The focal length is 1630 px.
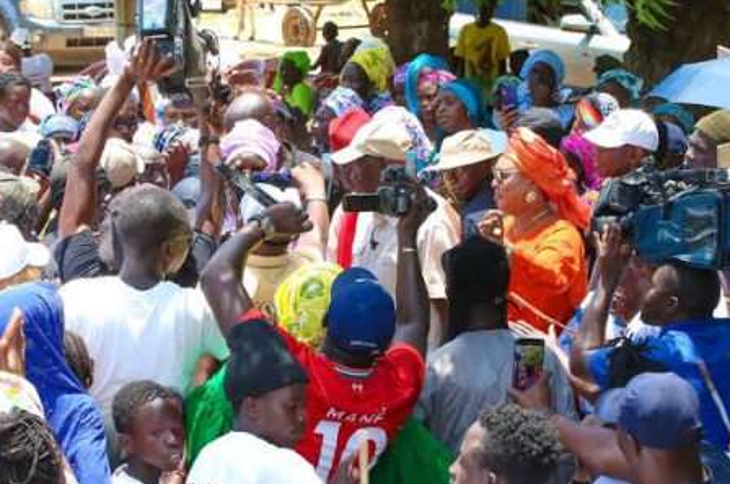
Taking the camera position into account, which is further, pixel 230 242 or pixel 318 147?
pixel 318 147

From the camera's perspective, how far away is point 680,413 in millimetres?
4336

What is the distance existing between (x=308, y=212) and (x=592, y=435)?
2679mm

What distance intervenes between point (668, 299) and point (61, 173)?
3.58 m

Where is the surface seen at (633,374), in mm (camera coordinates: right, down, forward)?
(876, 432, 5354)

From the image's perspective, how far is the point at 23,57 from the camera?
1445 cm

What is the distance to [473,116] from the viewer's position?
10.1m

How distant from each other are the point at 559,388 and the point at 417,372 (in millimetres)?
585

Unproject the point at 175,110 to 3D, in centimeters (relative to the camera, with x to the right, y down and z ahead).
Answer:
(-120, -83, 1028)

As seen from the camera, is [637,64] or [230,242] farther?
[637,64]

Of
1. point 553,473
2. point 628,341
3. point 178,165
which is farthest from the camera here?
point 178,165

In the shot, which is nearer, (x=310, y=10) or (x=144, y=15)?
(x=144, y=15)

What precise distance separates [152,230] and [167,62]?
1.45 metres

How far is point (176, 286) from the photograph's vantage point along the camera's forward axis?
6.02 metres

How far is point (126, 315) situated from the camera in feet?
19.2

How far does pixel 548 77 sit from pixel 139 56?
4.89m

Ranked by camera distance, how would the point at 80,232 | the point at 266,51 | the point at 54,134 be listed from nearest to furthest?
the point at 80,232, the point at 54,134, the point at 266,51

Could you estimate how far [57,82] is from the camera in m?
19.2

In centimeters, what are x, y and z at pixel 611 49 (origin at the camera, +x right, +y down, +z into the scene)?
(255, -199, 1703)

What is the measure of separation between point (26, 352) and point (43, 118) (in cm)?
657

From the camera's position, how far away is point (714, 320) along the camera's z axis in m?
5.63

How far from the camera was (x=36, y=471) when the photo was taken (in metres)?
4.34

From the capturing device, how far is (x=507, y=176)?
23.4ft
